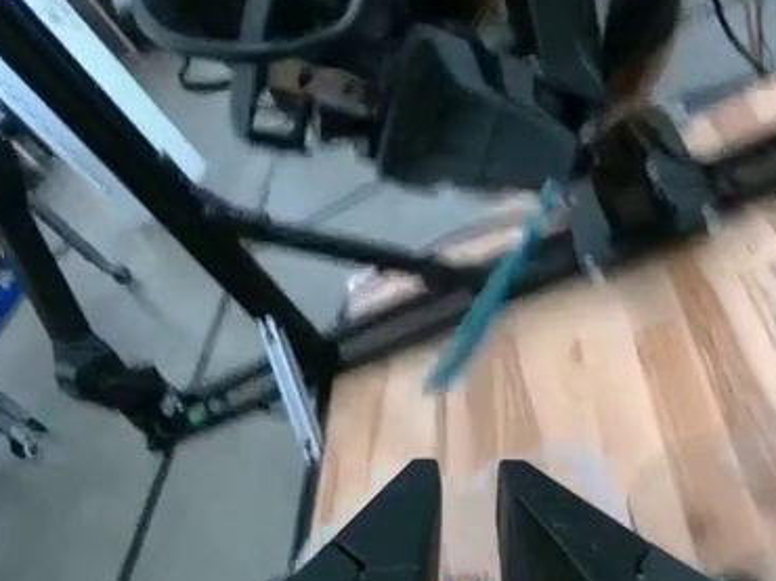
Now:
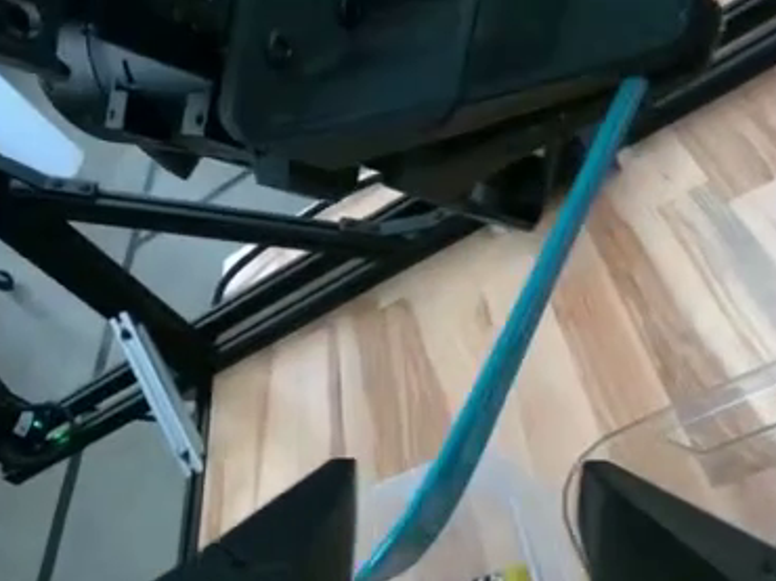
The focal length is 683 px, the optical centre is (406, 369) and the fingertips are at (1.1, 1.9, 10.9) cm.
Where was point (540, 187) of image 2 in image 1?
[637, 242]
